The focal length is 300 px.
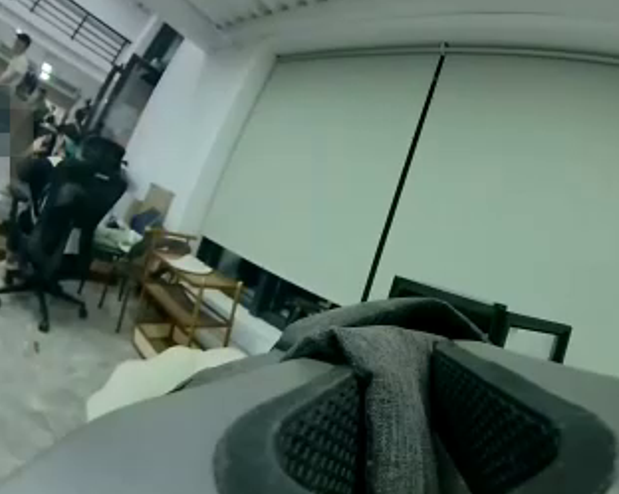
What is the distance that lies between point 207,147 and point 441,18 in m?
2.15

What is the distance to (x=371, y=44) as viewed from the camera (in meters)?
1.93

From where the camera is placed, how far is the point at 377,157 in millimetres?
1760

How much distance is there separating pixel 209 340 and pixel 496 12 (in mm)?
2811

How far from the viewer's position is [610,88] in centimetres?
91.0

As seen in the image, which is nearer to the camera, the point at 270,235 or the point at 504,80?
the point at 504,80

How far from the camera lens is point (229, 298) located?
247.9 centimetres

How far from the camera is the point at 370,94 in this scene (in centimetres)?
188.8

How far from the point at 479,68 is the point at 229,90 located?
223.0cm

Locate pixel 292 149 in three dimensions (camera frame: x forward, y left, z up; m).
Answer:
(2.241, 0.149, 0.725)

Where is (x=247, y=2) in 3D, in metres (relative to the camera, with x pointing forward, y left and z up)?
(2.430, 0.770, 2.282)

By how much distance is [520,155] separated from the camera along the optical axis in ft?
4.02

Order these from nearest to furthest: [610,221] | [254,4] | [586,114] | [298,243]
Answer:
[610,221]
[586,114]
[298,243]
[254,4]

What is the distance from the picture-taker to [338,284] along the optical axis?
179.1 cm

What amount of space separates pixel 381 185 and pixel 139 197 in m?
2.87

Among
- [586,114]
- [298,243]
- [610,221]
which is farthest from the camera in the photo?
[298,243]

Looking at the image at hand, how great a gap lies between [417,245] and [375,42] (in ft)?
5.17

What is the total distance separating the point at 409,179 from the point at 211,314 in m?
1.43

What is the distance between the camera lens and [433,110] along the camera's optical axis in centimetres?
157.2

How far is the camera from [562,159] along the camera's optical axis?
108.4 centimetres

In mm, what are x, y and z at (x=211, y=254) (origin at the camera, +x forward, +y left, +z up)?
(2883, 903, -83)

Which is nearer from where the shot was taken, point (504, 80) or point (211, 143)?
point (504, 80)
